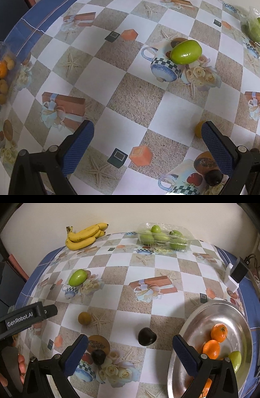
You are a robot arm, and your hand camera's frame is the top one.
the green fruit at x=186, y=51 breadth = 3.6 centimeters.
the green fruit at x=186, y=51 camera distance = 18.3 centimeters.
